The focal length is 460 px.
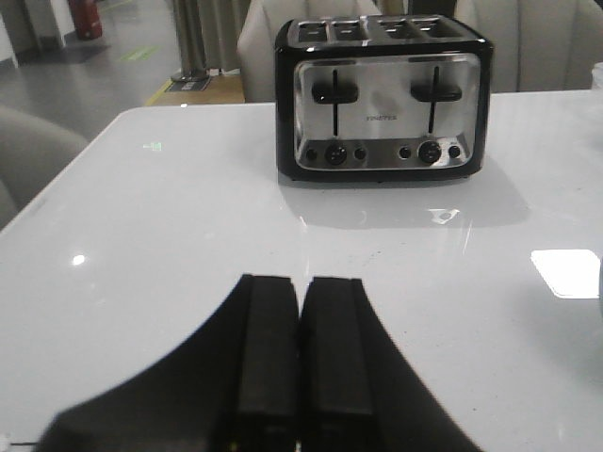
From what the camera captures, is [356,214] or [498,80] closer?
[356,214]

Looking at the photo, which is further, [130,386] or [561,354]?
[561,354]

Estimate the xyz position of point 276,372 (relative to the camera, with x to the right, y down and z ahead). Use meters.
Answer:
(-0.005, 0.029, 0.081)

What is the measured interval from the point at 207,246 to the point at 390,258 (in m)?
0.191

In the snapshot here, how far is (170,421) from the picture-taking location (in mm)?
64

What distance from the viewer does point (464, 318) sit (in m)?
0.388

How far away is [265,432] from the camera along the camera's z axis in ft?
0.238

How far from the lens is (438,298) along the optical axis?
0.411 m

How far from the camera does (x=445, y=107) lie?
0.550 meters

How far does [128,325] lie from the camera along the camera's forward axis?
0.393 m

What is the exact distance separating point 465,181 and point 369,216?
0.159m

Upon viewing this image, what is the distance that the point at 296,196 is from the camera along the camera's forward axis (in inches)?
22.95

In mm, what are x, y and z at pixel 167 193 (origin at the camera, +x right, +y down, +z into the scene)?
(-174, -15, 597)

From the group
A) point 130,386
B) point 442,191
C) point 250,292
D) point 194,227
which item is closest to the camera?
point 130,386

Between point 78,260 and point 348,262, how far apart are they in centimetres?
27.5

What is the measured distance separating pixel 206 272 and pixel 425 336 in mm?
211

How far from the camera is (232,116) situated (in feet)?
2.793

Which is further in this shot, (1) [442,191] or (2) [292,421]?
(1) [442,191]

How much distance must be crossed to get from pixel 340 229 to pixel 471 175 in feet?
0.725

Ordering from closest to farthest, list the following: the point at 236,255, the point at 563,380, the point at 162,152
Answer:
the point at 563,380 → the point at 236,255 → the point at 162,152

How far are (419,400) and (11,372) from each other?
376 millimetres

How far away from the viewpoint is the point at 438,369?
1.124 feet

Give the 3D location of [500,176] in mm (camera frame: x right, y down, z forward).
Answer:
(262, -37, 613)
